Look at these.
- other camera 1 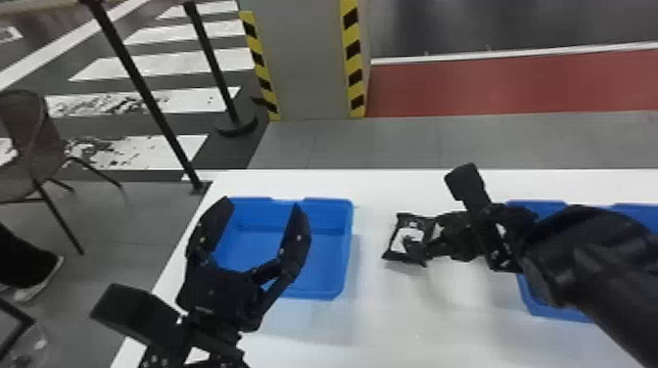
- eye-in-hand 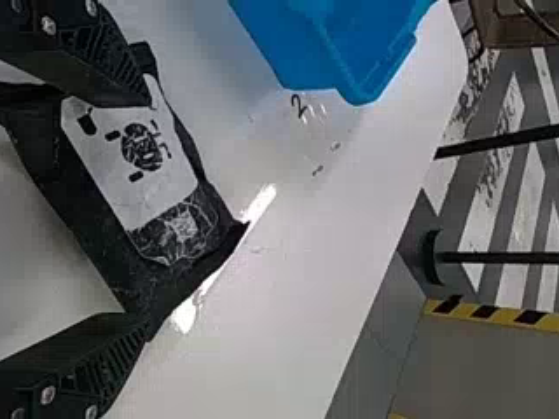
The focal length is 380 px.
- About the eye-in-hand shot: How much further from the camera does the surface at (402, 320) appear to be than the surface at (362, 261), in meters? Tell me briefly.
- by 1.484 meters
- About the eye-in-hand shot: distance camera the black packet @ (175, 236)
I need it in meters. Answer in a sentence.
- I'd say 0.200 meters.
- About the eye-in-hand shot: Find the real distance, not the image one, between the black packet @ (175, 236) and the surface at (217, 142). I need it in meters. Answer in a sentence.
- That's roughly 0.086 meters.
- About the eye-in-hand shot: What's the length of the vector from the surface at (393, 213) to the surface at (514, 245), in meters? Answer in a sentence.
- I get 3.342 meters.
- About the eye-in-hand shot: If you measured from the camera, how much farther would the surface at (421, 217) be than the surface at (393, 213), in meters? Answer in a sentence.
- Depth difference is 1.717 meters.
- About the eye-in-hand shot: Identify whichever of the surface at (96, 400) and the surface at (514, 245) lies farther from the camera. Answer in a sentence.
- The surface at (514, 245) is deeper.
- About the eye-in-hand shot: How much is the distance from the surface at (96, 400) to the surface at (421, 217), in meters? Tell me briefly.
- Estimated: 2.179 meters.
